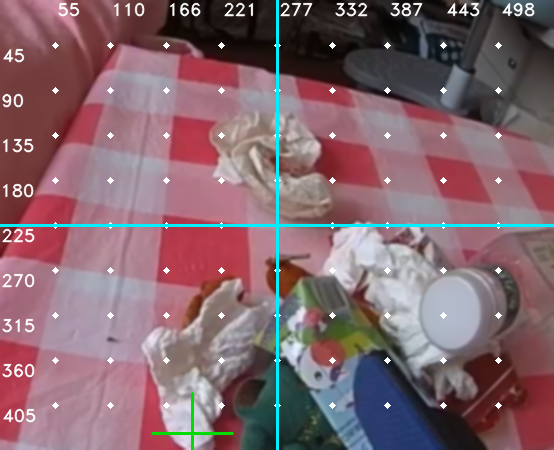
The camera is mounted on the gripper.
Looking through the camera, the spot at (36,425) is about 208 millimetres away.
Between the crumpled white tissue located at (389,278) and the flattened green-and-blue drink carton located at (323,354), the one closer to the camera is the flattened green-and-blue drink carton.
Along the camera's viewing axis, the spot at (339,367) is 228 millimetres out.
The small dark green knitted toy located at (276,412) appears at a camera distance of 224 millimetres.
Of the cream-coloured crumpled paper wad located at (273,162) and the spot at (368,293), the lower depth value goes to the spot at (368,293).
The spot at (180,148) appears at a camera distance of 374 millimetres.
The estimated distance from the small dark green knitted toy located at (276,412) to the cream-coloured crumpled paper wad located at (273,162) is 184 millimetres.
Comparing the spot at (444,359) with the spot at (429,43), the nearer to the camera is the spot at (444,359).
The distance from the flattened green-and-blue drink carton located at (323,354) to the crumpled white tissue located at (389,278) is 73 millimetres.
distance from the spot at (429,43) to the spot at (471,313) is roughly 1348 millimetres
